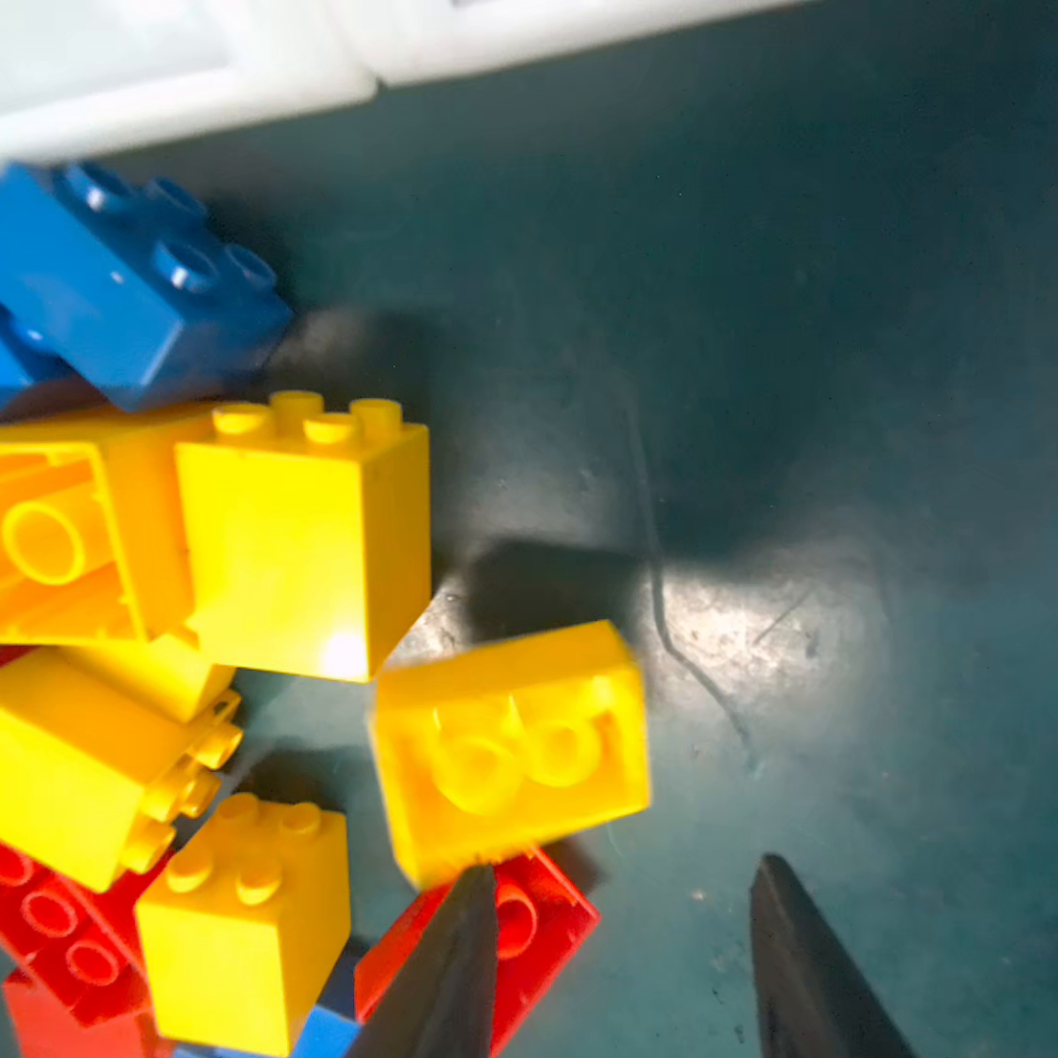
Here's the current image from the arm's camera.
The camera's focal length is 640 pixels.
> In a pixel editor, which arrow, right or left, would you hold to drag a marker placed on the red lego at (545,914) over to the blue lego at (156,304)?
left
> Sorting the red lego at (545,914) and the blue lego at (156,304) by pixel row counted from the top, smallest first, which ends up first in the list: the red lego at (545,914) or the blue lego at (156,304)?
the blue lego
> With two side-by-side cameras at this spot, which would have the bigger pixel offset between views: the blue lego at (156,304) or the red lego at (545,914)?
the blue lego
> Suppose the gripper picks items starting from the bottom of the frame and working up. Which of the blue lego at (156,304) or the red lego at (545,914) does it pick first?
the red lego
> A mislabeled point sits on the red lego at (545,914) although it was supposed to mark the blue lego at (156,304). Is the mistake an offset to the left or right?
right
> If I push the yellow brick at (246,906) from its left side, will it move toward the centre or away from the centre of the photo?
toward the centre
